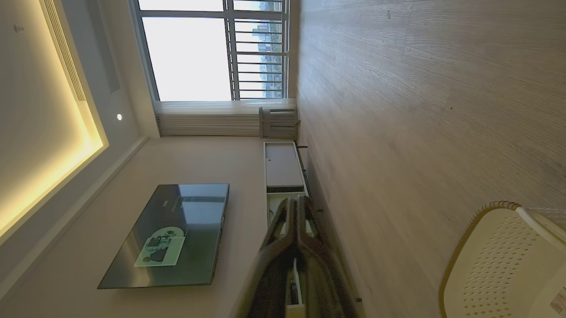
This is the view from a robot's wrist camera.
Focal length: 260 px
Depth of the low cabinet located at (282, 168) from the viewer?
around 93.3 in
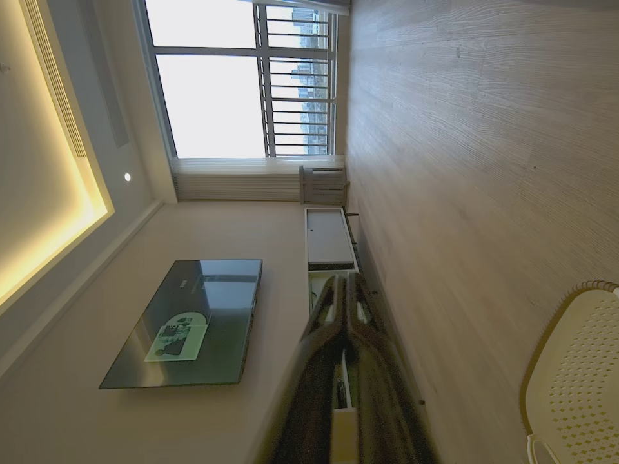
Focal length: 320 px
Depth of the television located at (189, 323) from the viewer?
around 84.3 in
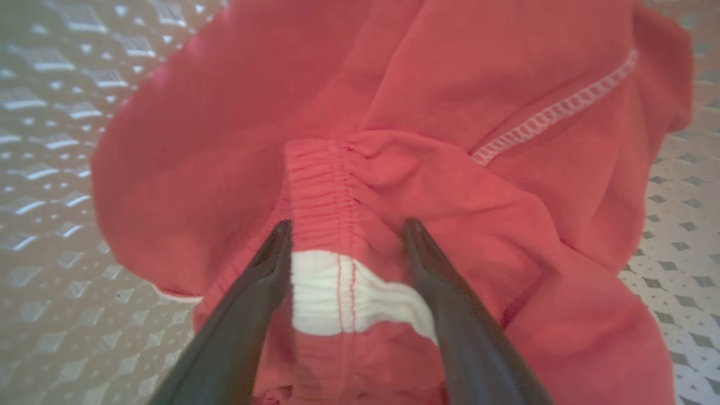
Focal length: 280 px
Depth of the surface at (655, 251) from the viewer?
around 7.4 in
